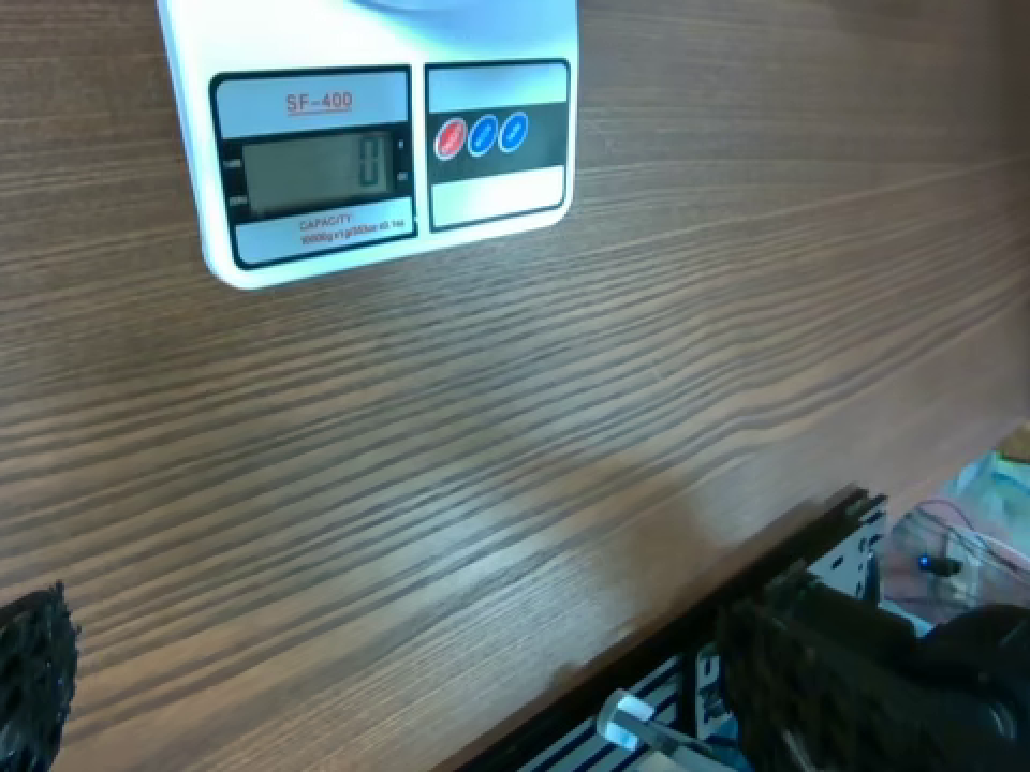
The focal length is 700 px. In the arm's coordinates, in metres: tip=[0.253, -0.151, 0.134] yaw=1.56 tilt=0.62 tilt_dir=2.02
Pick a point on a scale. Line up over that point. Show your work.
Scale: at (376, 110)
Going straight down, the gripper lands at: (156, 415)
Error right in the image ≈ 0.067 m
Error up in the image ≈ 0.095 m
Image right, in the arm's axes = (cos(yaw), sin(yaw)) = (cos(1.56), sin(1.56)) = (0.011, 1.000)
Image up, in the arm's axes = (-sin(yaw), cos(yaw)) = (-1.000, 0.011)
Move = error right × image right + error up × image up = 0.067 × (0.011, 1.000) + 0.095 × (-1.000, 0.011) = (-0.094, 0.068) m
Goal = tip + move = (0.253, -0.151) + (-0.094, 0.068) = (0.159, -0.083) m
Distance to move = √((-0.094)² + 0.068²) = 0.116 m
Lined up to begin with (within 0.02 m)? 0.116 ≥ 0.02, so no
